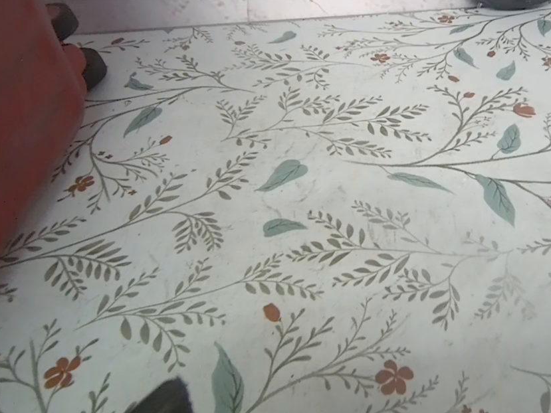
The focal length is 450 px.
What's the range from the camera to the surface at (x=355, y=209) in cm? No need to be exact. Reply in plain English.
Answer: It's 25 centimeters away.
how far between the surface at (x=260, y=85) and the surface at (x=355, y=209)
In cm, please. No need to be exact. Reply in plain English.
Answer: About 15 centimeters apart.
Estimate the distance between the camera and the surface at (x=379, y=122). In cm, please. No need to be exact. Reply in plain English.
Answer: 30 centimeters or so.
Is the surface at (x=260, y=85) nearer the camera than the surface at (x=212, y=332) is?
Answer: No
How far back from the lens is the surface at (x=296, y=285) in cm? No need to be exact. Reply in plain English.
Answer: About 23 centimeters from the camera.
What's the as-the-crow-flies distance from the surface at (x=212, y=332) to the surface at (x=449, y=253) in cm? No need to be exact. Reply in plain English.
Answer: Somewhere around 12 centimeters.
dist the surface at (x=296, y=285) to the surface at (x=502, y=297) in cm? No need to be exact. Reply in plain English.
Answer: It comes to 10 centimeters.
